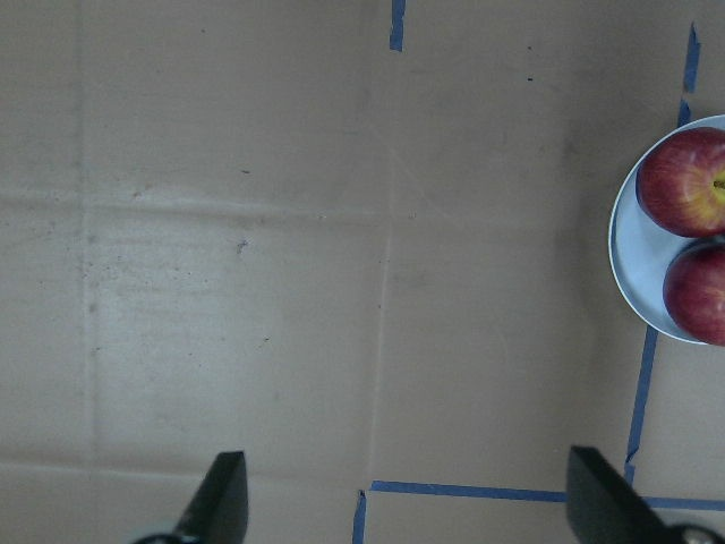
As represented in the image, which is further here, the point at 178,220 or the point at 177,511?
the point at 177,511

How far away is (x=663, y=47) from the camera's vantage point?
0.406 meters

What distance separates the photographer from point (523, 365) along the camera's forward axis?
1.465ft

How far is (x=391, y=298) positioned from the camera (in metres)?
0.437

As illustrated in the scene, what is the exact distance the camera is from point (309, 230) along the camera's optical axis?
0.428 m

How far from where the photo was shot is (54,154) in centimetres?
41.8

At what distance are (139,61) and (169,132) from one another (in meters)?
0.057

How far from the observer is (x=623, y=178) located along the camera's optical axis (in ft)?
1.381

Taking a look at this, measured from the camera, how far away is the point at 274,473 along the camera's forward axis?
46.1 cm

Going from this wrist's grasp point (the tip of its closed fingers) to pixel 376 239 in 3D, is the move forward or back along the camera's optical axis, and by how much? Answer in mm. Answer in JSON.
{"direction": "forward", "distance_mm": 269}

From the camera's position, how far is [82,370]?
1.461ft

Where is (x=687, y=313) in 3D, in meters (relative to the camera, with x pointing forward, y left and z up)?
(0.393, -0.242, -0.030)

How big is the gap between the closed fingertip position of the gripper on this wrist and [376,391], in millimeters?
292

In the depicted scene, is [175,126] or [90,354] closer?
[175,126]

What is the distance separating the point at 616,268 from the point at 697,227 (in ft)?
0.221

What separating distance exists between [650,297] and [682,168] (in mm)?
115

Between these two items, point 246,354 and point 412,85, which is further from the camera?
point 246,354

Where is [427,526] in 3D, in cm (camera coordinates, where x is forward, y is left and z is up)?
(47.0, -5.7, -22.6)

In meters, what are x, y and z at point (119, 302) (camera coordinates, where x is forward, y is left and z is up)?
(0.437, 0.203, -0.023)

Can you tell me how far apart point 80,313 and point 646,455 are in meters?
0.500

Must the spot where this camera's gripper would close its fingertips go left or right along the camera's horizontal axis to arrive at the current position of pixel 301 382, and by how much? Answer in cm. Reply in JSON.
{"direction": "left", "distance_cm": 6.5}

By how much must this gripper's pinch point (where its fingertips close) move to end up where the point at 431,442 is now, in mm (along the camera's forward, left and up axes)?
(297, -46, -89)

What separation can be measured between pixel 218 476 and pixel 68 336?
37.6 cm

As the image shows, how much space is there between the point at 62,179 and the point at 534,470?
46.6 centimetres

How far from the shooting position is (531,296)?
437mm
